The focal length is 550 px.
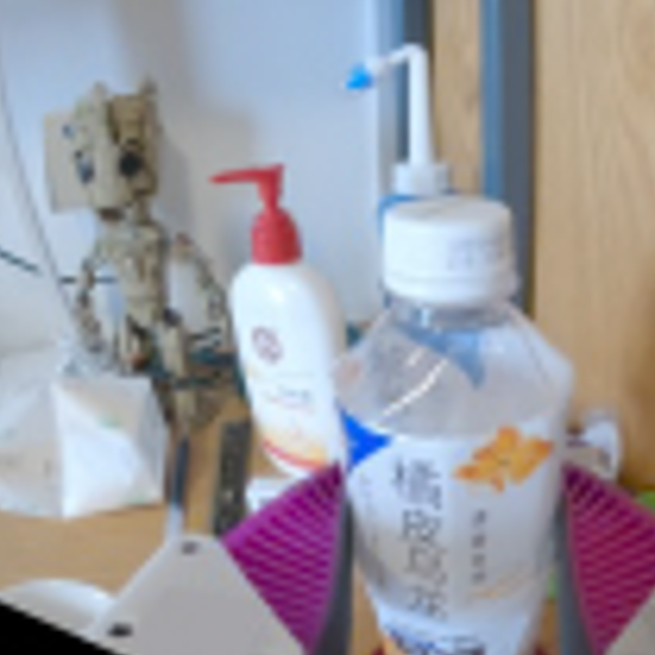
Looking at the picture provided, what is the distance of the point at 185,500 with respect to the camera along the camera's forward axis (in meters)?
0.341

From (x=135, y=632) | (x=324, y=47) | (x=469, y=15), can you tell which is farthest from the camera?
(x=324, y=47)

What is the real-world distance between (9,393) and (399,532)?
1.450 feet

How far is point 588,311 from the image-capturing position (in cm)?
30.2

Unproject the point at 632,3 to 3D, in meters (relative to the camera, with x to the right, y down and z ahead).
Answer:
(0.141, -0.154, 0.200)

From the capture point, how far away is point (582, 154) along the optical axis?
27.3 centimetres

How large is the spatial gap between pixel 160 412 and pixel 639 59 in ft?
1.254

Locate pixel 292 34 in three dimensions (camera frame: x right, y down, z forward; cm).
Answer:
(-4.2, -25.9, 44.8)

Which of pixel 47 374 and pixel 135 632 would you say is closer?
pixel 135 632

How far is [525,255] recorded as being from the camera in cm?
34.9

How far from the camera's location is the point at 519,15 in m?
0.276

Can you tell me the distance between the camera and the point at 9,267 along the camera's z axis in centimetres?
47.2

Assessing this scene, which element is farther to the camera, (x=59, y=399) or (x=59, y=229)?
(x=59, y=229)

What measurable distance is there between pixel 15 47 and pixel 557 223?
486 millimetres

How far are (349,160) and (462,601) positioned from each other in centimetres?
44.6

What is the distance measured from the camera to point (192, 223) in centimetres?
50.1

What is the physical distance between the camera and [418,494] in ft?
0.346

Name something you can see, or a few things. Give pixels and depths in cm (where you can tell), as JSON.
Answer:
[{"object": "clear water bottle", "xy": [462, 488]}, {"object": "pump dispenser", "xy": [286, 330], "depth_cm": 29.2}]
